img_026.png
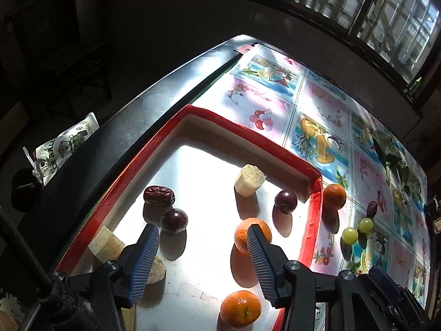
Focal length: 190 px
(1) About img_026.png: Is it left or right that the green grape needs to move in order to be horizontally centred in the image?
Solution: left
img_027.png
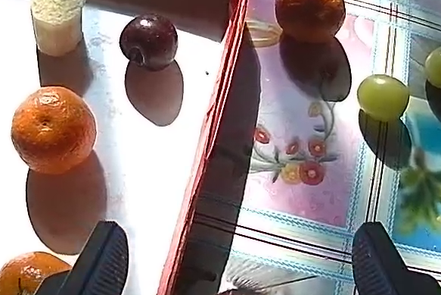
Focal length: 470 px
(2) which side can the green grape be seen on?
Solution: right
